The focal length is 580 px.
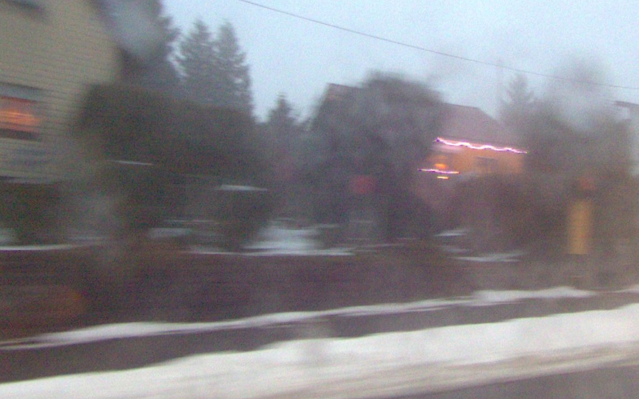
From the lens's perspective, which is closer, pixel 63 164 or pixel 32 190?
pixel 32 190

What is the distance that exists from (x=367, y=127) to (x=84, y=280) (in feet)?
26.0

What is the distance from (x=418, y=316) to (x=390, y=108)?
650 centimetres

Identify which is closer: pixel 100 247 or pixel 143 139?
pixel 100 247

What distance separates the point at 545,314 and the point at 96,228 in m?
6.41

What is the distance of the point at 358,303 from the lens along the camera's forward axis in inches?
361

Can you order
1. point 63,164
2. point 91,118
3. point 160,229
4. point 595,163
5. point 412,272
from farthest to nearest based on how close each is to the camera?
point 63,164
point 91,118
point 595,163
point 412,272
point 160,229

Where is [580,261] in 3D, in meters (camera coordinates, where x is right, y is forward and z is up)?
(5.96, 12.66, -1.35)

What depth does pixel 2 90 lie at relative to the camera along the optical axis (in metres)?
14.7

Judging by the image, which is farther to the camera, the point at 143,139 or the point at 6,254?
the point at 143,139

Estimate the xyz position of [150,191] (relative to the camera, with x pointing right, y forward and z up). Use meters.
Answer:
(-2.40, 8.62, 0.10)

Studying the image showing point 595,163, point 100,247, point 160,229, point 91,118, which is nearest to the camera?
point 100,247

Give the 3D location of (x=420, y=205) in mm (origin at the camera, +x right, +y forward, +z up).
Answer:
(2440, 13790, -132)

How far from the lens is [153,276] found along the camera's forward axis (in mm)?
7549

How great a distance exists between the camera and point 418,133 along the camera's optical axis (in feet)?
45.0

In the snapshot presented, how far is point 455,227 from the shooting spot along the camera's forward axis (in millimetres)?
11727

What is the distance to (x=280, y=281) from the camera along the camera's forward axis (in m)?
8.51

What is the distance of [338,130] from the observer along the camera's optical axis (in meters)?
13.6

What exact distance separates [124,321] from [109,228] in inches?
60.8

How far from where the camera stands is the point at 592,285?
41.6 ft

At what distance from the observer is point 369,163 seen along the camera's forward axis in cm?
1326

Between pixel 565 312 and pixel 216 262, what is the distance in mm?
5012

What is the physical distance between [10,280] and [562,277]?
10.5 meters
